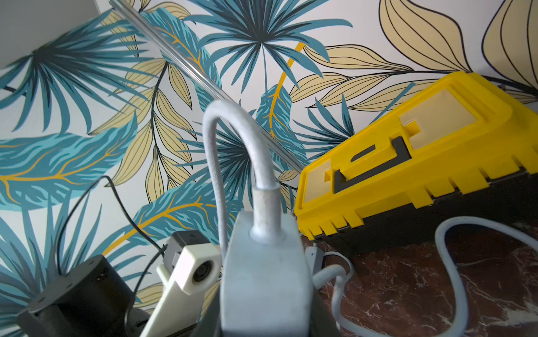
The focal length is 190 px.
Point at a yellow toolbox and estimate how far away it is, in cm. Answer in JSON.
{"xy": [458, 138], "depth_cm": 22.8}
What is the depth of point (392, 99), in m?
0.464
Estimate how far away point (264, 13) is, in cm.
46.6
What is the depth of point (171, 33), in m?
0.668
